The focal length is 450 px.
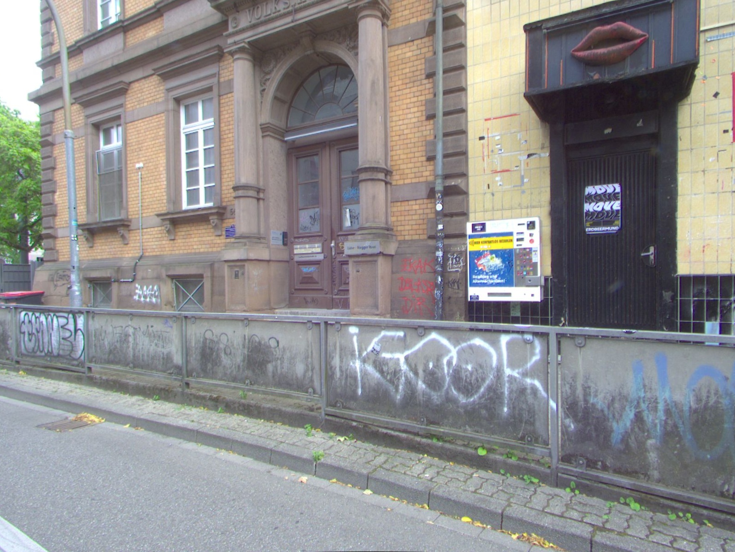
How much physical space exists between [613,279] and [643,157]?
149 cm

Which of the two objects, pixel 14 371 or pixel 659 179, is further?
pixel 14 371

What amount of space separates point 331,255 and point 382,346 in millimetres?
4592

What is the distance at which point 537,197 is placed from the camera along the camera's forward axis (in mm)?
6111

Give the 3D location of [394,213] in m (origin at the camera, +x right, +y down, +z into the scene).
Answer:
(0.43, -0.94, 7.11)

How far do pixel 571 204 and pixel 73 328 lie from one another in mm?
7215

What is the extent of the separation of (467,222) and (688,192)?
262cm

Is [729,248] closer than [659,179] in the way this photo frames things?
Yes

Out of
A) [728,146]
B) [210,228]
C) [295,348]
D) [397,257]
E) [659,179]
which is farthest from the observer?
[210,228]

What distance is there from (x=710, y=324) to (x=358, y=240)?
177 inches

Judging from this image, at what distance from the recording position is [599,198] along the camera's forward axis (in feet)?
19.1

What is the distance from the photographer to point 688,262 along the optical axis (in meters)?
5.29

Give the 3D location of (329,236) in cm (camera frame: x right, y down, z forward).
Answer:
(-70, -70, 832)

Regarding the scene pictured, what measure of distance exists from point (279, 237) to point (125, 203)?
453 centimetres

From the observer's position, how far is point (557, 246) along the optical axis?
19.6 ft

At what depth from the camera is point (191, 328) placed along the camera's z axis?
5277 mm

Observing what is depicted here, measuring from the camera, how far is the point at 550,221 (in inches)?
237

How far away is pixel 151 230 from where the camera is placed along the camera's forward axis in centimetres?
1006

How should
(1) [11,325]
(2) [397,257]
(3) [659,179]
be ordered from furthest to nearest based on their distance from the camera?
1. (1) [11,325]
2. (2) [397,257]
3. (3) [659,179]

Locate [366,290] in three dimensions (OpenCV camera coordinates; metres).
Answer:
(-0.01, 0.21, 6.81)

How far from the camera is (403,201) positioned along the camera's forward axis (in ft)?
23.2

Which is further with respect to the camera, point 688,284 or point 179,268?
point 179,268

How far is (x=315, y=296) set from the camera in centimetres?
848
